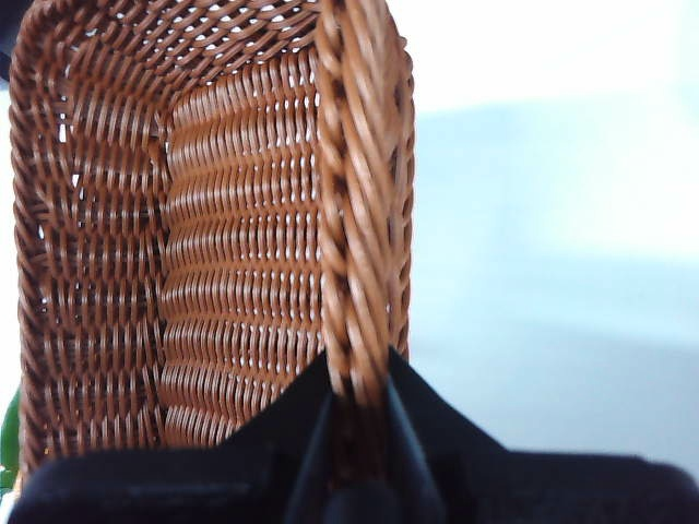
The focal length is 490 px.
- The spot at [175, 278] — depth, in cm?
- 24.7 cm or so.
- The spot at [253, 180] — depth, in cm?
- 21.7 cm or so.
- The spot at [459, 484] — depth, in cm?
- 6.5 cm or so.
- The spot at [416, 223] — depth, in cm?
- 34.6 cm or so.
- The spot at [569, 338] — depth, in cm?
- 27.6 cm or so.
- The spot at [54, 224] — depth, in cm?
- 22.0 cm or so.
